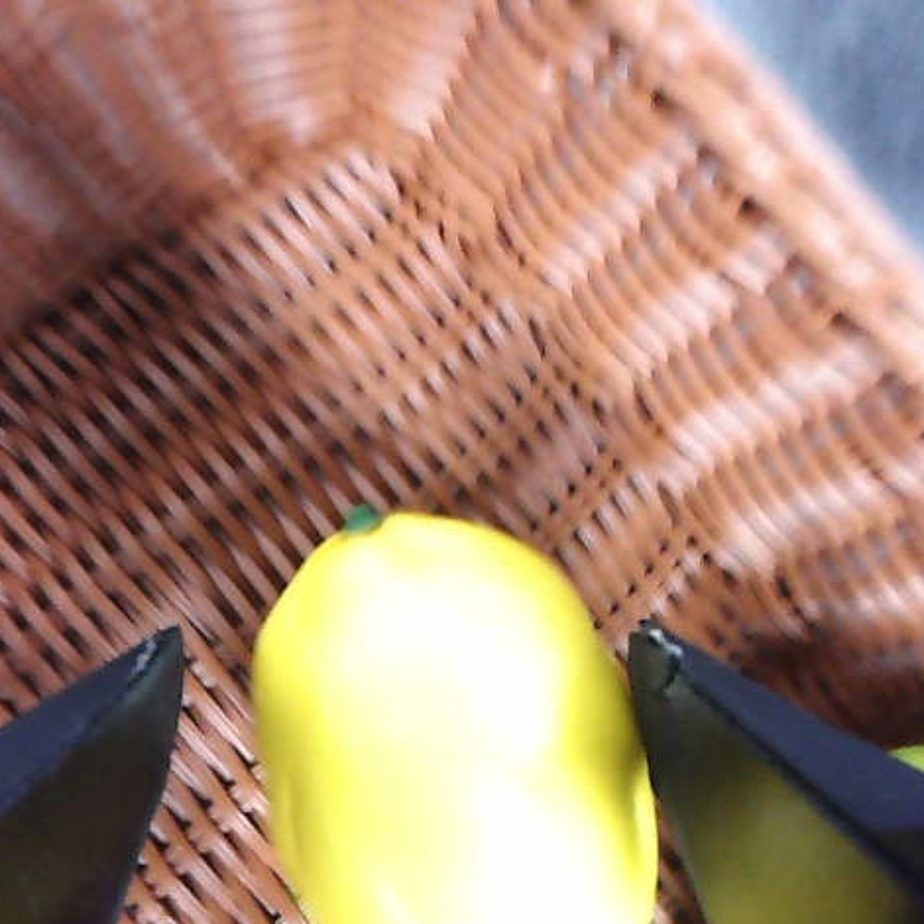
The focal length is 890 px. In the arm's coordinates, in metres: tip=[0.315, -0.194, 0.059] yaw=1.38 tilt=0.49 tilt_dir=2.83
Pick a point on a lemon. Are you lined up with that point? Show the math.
Lemon: at (445, 767)
Where the gripper would land: (409, 653)
Error right in the picture ~ 0.003 m
Error up in the picture ~ -0.013 m
Picture right, in the arm's axes = (cos(yaw), sin(yaw)) = (cos(1.38), sin(1.38)) = (0.190, 0.982)
Picture up, in the arm's axes = (-sin(yaw), cos(yaw)) = (-0.982, 0.190)
Move = error right * picture right + error up * picture up = 0.003 * (0.190, 0.982) + (-0.013) * (-0.982, 0.190) = (0.013, 0.000) m
Goal = tip + move = (0.315, -0.194) + (0.013, 0.000) = (0.328, -0.194) m
Length of the move = sqrt(0.013**2 + 0.000**2) = 0.013 m
Lined up (within 0.02 m)? 0.013 < 0.02, so yes
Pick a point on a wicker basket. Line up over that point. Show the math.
Wicker basket: at (592, 335)
Where the gripper would land: (409, 653)
Error right in the picture ~ 0.038 m
Error up in the picture ~ 0.058 m
Picture right, in the arm's axes = (cos(yaw), sin(yaw)) = (cos(1.38), sin(1.38)) = (0.190, 0.982)
Picture up, in the arm's axes = (-sin(yaw), cos(yaw)) = (-0.982, 0.190)
Move = error right * picture right + error up * picture up = 0.038 * (0.190, 0.982) + 0.058 * (-0.982, 0.190) = (-0.050, 0.048) m
Goal = tip + move = (0.315, -0.194) + (-0.050, 0.048) = (0.265, -0.146) m
Length of the move = sqrt((-0.050)**2 + 0.048**2) = 0.069 m
Lined up to begin with (within 0.02 m)? 0.069 >= 0.02, so no
